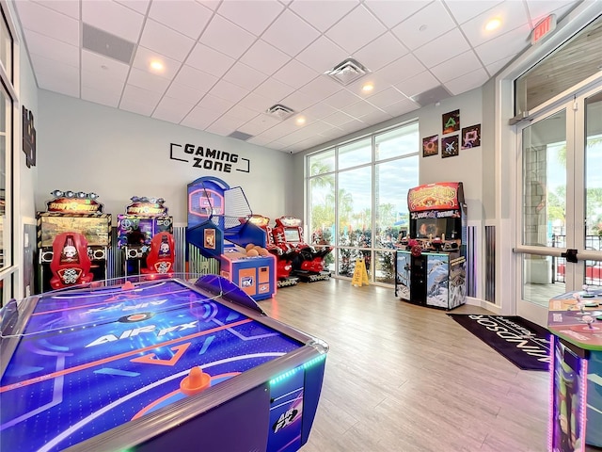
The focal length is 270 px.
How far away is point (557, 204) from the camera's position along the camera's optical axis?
131 inches

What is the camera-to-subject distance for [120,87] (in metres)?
4.26

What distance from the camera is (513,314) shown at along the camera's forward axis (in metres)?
3.81

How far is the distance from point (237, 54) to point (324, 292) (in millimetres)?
4147

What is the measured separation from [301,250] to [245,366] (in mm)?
5201

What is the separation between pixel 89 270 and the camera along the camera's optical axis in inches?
158

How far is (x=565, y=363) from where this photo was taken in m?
1.36

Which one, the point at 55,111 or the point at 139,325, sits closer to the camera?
the point at 139,325

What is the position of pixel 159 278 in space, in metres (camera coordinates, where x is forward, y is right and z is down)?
(2.37, -1.25, 0.46)

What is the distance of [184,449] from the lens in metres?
0.69

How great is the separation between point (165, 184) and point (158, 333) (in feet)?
16.8

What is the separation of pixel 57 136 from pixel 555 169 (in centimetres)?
743

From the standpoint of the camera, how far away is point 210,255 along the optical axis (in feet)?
16.1

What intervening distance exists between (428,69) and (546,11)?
1254 mm

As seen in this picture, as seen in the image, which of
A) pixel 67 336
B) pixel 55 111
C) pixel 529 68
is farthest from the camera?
pixel 55 111

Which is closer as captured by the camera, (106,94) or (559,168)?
(559,168)

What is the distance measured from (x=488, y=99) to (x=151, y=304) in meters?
5.15

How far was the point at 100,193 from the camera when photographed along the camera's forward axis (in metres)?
4.90

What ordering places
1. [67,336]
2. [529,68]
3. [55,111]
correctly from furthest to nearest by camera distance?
1. [55,111]
2. [529,68]
3. [67,336]

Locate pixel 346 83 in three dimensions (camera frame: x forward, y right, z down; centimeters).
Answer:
(412, 70, -220)

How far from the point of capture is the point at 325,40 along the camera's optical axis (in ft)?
10.5

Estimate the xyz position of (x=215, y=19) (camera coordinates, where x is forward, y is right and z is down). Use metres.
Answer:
(2.85, -0.91, -2.20)

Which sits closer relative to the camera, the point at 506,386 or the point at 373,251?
the point at 506,386
